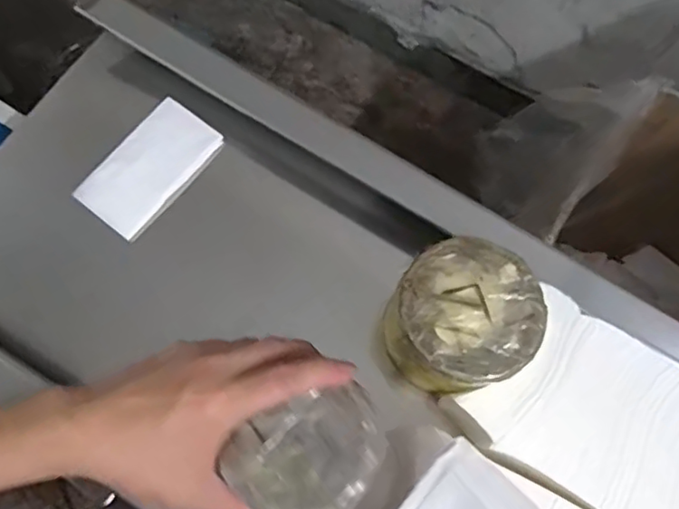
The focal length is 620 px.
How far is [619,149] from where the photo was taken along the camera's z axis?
2.549 feet

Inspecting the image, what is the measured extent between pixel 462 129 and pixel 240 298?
95.3cm

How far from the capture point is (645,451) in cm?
40.4

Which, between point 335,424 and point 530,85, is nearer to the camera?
point 335,424

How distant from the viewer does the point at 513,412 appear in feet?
1.346

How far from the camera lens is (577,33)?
116.8 centimetres

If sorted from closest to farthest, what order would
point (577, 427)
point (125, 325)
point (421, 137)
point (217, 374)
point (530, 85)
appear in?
point (217, 374) < point (577, 427) < point (125, 325) < point (530, 85) < point (421, 137)

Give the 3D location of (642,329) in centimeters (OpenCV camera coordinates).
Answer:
(21.1, 5.2, 42.8)

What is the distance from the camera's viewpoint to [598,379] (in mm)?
420

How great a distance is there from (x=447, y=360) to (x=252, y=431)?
128mm

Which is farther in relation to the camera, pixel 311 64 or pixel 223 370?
pixel 311 64

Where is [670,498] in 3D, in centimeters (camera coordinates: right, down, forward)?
(21.3, 15.7, 39.6)

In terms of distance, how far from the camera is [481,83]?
4.479 feet

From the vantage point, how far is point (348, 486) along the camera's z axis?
1.198 ft

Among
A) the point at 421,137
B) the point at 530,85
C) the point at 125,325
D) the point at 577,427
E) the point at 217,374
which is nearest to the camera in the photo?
the point at 217,374

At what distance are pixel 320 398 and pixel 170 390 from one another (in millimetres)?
89

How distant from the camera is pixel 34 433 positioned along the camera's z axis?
0.335m

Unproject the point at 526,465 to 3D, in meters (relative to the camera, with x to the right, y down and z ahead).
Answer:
(0.120, 0.135, 0.396)

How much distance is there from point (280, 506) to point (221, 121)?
31.1cm

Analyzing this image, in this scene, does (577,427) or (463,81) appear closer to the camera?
(577,427)

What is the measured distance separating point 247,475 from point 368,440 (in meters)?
0.075

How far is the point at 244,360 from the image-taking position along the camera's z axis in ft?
1.223

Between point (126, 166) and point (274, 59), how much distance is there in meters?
1.094
